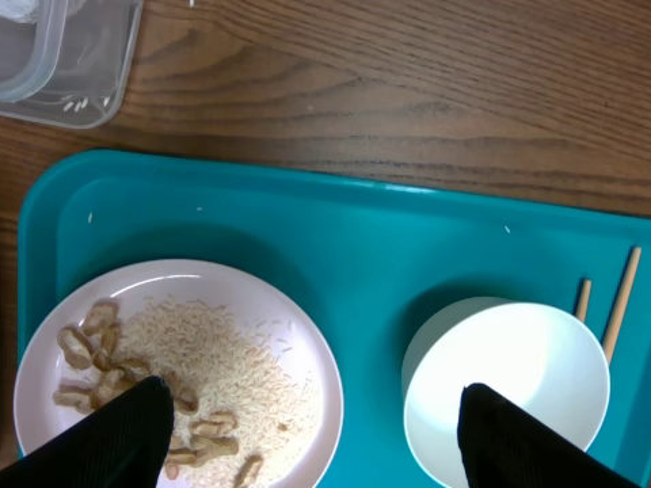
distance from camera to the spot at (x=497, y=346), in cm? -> 28.2 centimetres
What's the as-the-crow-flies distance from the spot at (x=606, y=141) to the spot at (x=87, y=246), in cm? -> 31.7 centimetres
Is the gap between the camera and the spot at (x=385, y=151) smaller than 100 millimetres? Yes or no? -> no
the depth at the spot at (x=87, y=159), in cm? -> 22.7 centimetres
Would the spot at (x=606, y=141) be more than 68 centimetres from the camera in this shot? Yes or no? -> no
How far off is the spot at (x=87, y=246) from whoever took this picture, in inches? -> 9.8 inches
